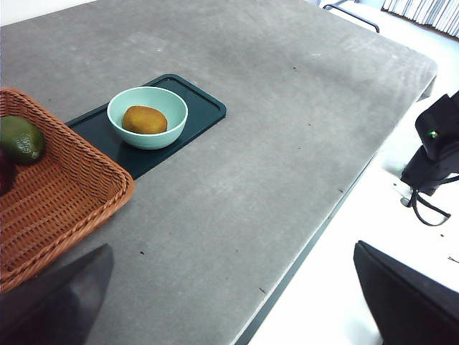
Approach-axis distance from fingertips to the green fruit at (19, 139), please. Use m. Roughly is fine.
0.31 m
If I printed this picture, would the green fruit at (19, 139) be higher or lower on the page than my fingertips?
Higher
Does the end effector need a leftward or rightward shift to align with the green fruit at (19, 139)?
Left
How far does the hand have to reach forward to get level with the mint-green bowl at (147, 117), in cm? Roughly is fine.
40 cm
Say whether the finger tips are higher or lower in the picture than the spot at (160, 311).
Higher
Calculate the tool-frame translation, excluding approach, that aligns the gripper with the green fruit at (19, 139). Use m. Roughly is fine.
0.29 m to the left, 0.04 m down
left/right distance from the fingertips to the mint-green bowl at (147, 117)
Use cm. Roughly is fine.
14 cm to the left
